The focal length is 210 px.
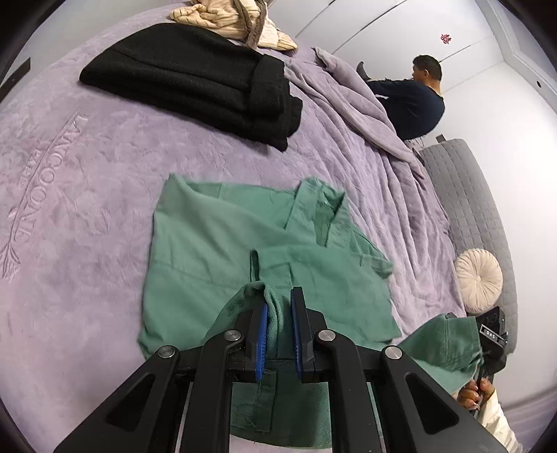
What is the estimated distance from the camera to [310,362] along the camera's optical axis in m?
0.068

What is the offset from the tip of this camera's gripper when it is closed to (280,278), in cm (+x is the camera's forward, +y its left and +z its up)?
(19.5, -0.3, -2.8)

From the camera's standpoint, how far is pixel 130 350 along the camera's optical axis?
7.09 inches

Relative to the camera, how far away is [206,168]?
0.316 meters

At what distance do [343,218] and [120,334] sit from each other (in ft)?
1.513

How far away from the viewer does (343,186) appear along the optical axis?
55.3cm

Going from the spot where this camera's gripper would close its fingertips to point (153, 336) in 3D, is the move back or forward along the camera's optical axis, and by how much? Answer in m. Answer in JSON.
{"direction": "forward", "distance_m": 0.068}

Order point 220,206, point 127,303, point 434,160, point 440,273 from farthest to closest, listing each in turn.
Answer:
point 434,160 > point 440,273 > point 220,206 > point 127,303

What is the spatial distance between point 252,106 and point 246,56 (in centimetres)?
20.7

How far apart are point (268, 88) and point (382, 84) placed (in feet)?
3.476

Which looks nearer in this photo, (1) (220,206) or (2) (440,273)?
(1) (220,206)

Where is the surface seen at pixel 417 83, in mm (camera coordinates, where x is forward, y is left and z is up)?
(759, -760, 840)

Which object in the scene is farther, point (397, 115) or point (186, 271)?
point (397, 115)

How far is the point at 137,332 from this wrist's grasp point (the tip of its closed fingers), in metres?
0.192

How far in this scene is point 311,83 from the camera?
60.6 centimetres

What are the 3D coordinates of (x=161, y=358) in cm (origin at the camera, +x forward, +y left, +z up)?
(6.1, 4.3, -4.4)

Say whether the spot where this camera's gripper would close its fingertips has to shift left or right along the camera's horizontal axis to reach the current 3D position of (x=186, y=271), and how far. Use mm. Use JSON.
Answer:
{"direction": "left", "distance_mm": 116}

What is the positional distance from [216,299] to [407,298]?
62.4cm

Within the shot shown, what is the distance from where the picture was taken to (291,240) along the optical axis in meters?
0.354

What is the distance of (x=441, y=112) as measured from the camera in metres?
0.806

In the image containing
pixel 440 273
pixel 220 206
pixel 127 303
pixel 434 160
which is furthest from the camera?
pixel 434 160

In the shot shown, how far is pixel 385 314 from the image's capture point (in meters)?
0.457

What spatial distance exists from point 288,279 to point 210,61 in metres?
0.446

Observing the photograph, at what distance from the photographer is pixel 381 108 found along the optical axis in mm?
911

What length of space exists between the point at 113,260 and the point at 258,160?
0.298 metres

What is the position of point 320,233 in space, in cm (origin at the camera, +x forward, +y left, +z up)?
(40.5, -7.9, 0.6)

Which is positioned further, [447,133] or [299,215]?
[447,133]
